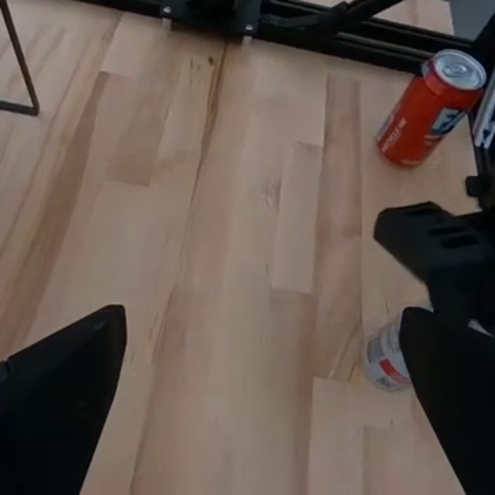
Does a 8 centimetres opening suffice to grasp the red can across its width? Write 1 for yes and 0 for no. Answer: 1
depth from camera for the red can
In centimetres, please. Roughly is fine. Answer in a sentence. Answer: Seen from the camera, the red can lies at a depth of 43 centimetres.
